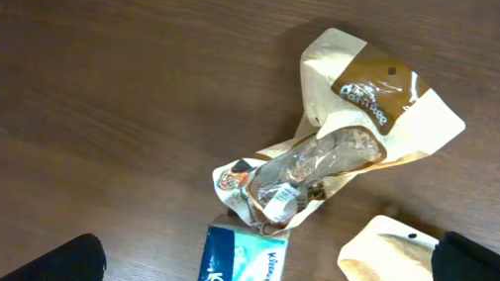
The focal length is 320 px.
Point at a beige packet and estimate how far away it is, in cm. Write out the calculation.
Position in the image: (379, 122)
Opposite edges: (254, 226), (406, 66)
Size in pixels = sqrt((406 - 254)**2 + (226 - 66)**2) = 221 px
Real size ~ 19.9 cm
Depth = focal length * real size / size in pixels = 320 * 19.9 / 221 = 28.8 cm
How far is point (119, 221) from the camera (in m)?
0.36
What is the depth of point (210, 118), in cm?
34.8
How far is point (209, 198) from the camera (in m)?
0.35
